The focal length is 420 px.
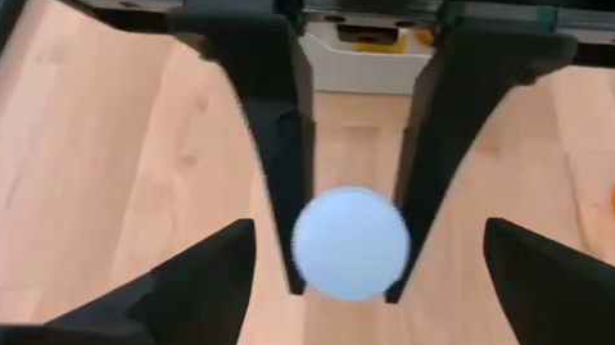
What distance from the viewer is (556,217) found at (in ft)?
0.922

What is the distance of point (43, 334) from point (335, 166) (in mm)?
279

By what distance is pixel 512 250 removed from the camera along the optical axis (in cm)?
8.9

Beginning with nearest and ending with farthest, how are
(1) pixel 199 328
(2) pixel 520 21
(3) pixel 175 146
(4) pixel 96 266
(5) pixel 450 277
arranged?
(1) pixel 199 328, (2) pixel 520 21, (5) pixel 450 277, (4) pixel 96 266, (3) pixel 175 146

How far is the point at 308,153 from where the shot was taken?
0.380 feet

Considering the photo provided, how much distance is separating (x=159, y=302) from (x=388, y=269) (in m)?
0.049

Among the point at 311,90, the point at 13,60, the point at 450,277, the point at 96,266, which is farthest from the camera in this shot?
the point at 13,60

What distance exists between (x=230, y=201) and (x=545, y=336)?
25.7cm

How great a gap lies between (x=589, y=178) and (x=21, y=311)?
41.3 centimetres

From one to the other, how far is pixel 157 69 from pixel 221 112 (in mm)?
77

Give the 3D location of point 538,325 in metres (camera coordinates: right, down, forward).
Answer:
(0.047, 0.031, 0.081)

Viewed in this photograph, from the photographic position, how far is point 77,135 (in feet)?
1.154

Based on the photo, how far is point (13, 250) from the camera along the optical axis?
1.039 ft

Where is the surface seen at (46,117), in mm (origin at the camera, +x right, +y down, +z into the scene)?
(-219, -47, 362)

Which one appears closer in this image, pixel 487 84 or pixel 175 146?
pixel 487 84

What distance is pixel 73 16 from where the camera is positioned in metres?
0.407

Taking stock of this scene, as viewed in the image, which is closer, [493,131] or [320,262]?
[320,262]

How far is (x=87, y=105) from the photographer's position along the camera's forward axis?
363 mm

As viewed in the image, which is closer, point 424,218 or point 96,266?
point 424,218

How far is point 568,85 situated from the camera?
1.053ft

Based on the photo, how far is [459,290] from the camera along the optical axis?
0.270 m

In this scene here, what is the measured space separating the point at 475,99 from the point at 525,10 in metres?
0.027

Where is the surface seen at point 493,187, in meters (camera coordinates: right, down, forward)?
(0.136, 0.011, 0.295)
